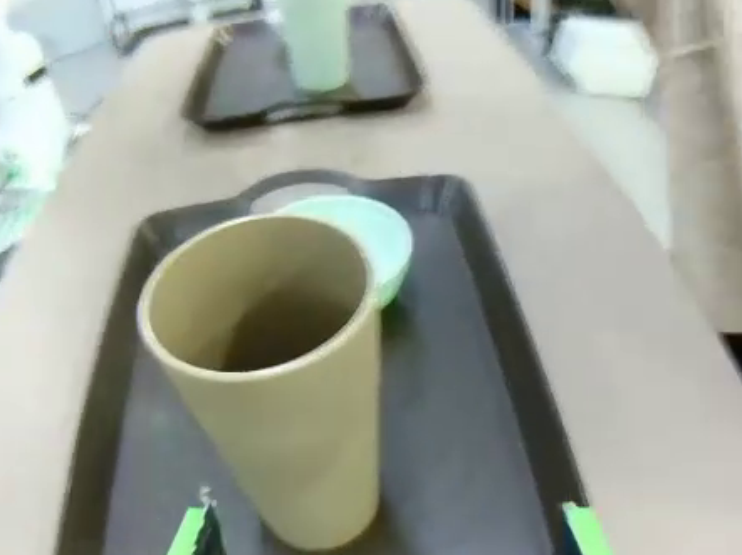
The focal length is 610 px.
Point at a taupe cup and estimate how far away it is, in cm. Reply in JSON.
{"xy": [261, 322], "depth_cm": 27.7}
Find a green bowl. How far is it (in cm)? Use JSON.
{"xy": [383, 230], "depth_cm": 40.9}
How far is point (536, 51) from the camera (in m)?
2.888
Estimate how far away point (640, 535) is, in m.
0.303
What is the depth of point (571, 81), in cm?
253.0
